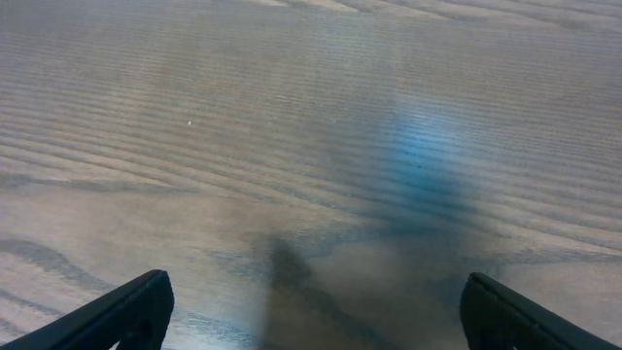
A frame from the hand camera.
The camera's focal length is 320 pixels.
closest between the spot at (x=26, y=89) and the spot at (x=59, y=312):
The spot at (x=59, y=312)
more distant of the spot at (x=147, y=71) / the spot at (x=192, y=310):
The spot at (x=147, y=71)
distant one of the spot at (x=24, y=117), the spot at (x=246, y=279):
The spot at (x=24, y=117)
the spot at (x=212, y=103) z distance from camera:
232mm
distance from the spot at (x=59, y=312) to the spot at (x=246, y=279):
105mm
